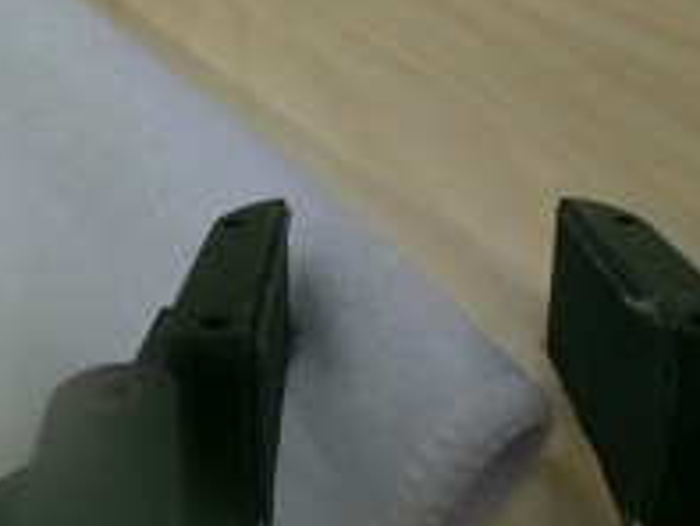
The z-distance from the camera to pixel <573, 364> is 4 inches.
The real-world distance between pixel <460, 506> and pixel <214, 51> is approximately 4 inches.
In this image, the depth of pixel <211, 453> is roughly 3 inches.
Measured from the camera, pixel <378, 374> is 4 inches away.
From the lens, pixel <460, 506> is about 5 inches away.
